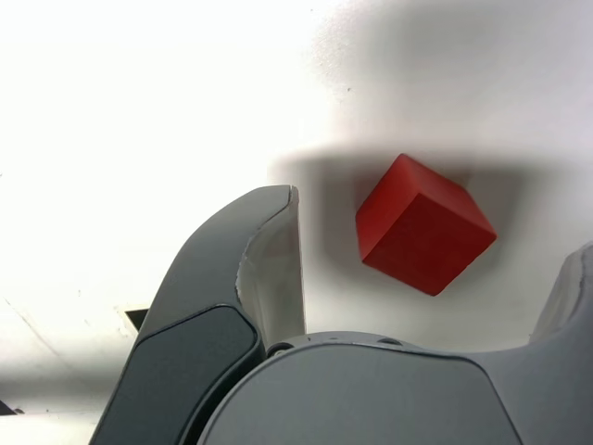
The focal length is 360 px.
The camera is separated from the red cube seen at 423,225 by 145 mm.
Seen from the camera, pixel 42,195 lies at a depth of 197 mm.
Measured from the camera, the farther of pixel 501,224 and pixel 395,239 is pixel 501,224.
